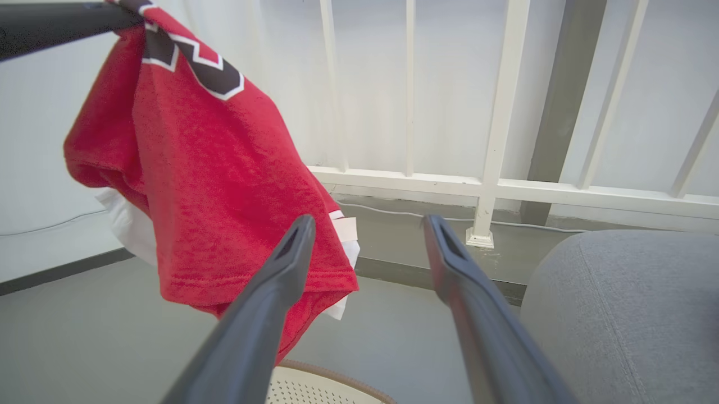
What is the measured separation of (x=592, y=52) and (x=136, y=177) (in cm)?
95.0

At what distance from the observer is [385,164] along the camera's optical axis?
3.504 ft

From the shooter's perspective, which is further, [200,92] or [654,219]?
[654,219]

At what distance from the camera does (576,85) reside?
70.5 centimetres

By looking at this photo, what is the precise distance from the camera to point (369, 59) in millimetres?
905

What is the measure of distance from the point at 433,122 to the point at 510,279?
54.3cm

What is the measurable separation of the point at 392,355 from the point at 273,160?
1.869ft

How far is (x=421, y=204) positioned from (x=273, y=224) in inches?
34.36

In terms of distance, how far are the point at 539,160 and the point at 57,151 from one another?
4.696ft

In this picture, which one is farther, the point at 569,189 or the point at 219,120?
the point at 569,189

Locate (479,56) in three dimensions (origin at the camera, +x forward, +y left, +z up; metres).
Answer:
(0.787, -0.356, 0.421)

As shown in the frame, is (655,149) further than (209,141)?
Yes

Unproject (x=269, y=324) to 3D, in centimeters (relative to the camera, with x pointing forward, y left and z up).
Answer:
(7.0, 2.2, -3.2)

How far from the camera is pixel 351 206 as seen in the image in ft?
3.38

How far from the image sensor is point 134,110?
0.540 ft

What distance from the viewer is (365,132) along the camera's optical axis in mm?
1035

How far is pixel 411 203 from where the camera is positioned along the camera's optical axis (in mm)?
1027

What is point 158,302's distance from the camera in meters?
0.78

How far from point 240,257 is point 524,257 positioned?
2.504ft

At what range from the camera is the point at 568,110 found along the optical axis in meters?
0.74

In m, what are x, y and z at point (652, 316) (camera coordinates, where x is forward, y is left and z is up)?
(0.264, -0.302, -0.118)
